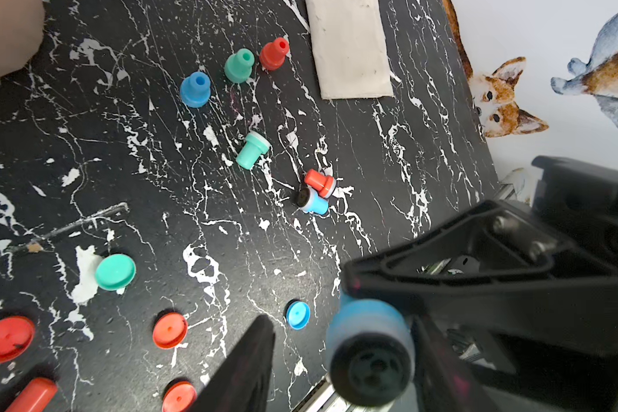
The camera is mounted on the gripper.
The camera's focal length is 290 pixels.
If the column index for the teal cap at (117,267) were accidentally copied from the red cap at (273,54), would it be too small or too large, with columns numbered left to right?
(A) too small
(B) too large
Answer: (B)
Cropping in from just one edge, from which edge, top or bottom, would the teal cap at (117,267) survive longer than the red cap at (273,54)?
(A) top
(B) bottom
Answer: (A)
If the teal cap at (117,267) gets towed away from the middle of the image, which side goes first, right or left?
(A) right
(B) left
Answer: (B)
